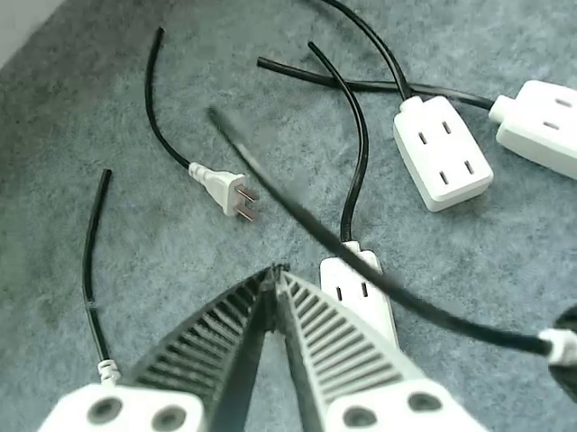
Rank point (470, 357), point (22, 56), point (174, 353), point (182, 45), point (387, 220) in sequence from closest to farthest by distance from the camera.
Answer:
point (174, 353), point (470, 357), point (387, 220), point (182, 45), point (22, 56)

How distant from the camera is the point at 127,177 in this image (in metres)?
0.27

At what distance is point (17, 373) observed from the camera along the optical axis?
0.852 feet

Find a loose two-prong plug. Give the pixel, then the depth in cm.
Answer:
[225,191], 22.3 cm

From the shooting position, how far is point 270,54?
25.9 centimetres

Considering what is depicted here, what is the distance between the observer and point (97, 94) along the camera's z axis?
299 millimetres

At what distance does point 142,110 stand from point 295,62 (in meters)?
0.11

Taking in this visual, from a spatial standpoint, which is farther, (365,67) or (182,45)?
(182,45)

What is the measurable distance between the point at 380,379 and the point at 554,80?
0.20m

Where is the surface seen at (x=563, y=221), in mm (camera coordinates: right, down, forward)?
(125, 3, 185)

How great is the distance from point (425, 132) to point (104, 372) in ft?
0.70

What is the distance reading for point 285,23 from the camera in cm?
26.1

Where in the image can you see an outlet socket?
[356,303]

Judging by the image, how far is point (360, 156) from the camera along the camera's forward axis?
20.8 cm

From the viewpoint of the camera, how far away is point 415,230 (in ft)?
0.67

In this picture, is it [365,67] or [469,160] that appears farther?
[365,67]

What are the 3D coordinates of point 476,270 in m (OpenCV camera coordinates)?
(0.088, 0.026, 0.191)

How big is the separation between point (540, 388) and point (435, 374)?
4.2 cm

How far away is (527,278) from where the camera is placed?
0.18 metres
